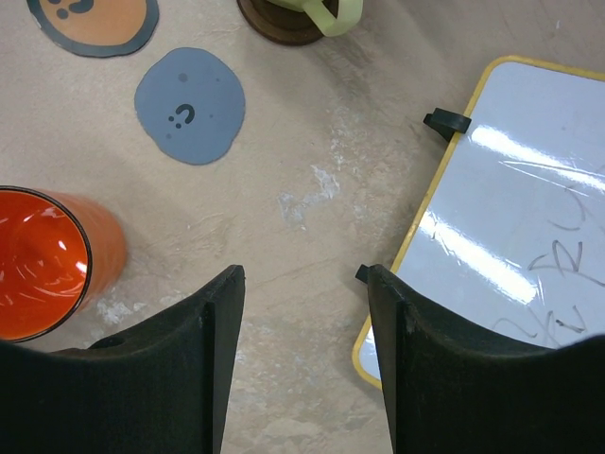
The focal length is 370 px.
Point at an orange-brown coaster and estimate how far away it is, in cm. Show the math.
Pixel: (87, 27)
Edges: (42, 28), (154, 28)
Size in the image = 154 - 42 = 112 px
Real size ≈ 7.9 cm
Distance from the camera = focal length × real size / size in the image = 370 × 7.9 / 112 = 26.1 cm
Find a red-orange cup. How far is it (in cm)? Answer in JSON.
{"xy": [61, 241], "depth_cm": 27.7}
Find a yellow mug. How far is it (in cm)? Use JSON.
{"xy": [331, 26], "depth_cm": 23.7}
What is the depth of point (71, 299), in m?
0.274
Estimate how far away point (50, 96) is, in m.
0.276
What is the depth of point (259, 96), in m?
0.306
